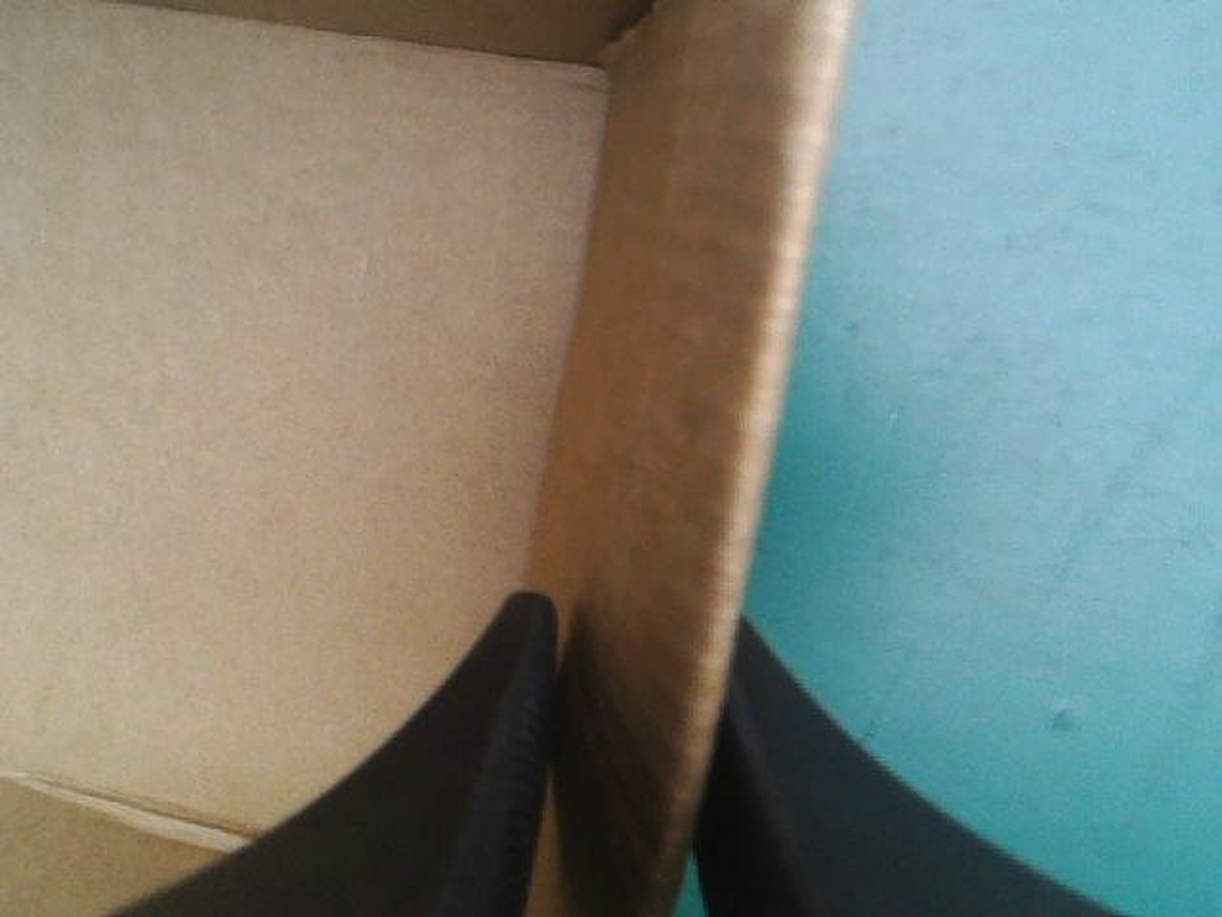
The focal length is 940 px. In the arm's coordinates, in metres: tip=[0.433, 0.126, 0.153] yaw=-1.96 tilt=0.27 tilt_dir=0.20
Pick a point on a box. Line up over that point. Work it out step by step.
Box: pixel (401, 300)
Going straight down, the gripper lands at: (668, 528)
Error right in the picture ≈ -0.054 m
Error up in the picture ≈ 0.045 m
Picture right, in the arm's axes = (cos(yaw), sin(yaw)) = (cos(-1.96), sin(-1.96)) = (-0.379, -0.925)
Picture up, in the arm's axes = (-sin(yaw), cos(yaw)) = (0.925, -0.379)
Move = error right · picture right + error up · picture up = -0.054 · (-0.379, -0.925) + 0.045 · (0.925, -0.379) = (0.062, 0.033) m
Target = tip + move = (0.433, 0.126) + (0.062, 0.033) = (0.495, 0.159) m
Length of the move = √(0.062² + 0.033²) = 0.070 m
Lined up before moving (within 0.02 m)? 0.070 ≥ 0.02, so no
